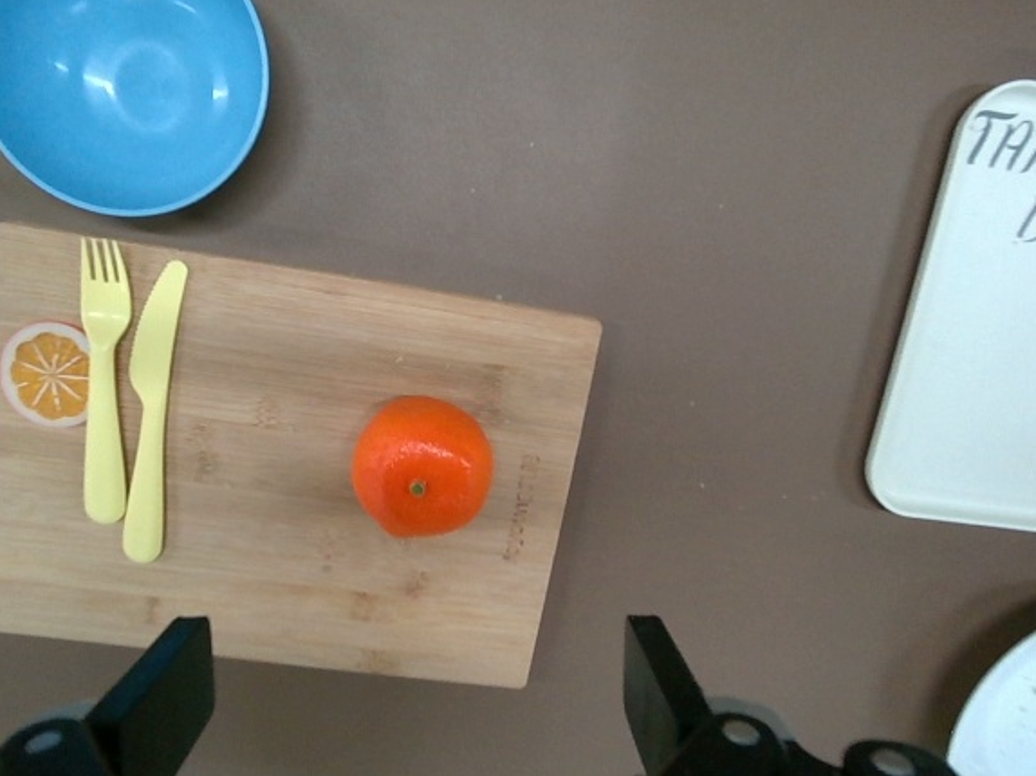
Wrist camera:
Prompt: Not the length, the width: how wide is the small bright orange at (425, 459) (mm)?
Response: 71 mm.

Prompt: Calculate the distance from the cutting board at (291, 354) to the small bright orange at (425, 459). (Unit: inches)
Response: 4.0 in.

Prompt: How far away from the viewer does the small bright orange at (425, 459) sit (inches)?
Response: 13.6 in.

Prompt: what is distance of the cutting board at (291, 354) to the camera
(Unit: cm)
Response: 38.6 cm.

